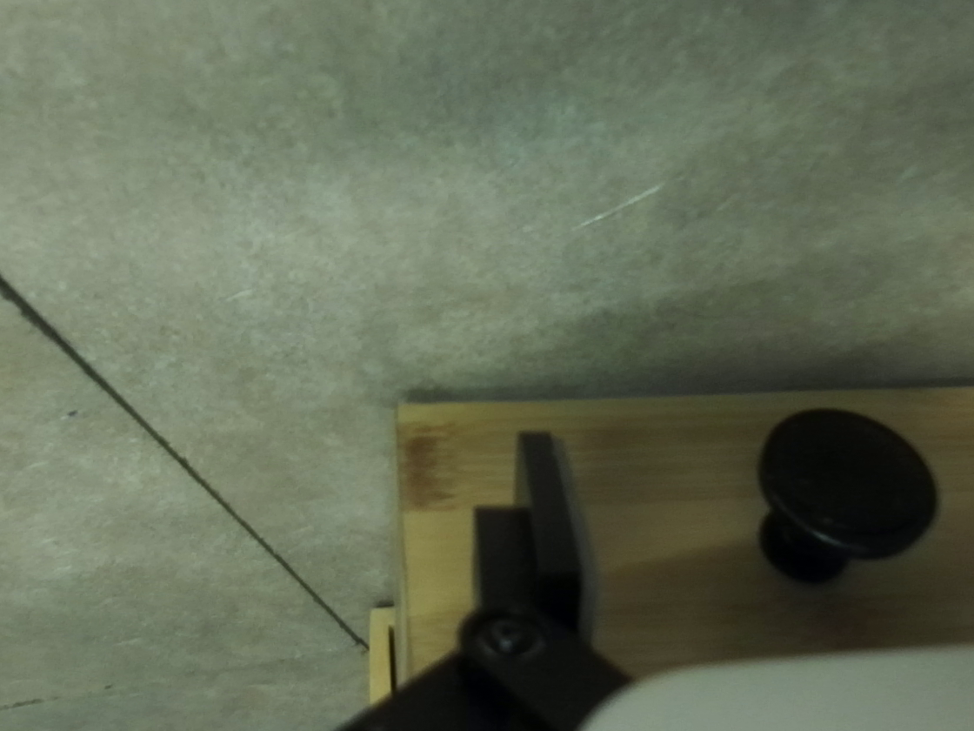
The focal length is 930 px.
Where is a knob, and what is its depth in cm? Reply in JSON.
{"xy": [848, 483], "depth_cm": 16.2}
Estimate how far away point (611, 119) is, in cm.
15.2
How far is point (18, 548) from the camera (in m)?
0.250
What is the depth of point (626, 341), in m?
0.198
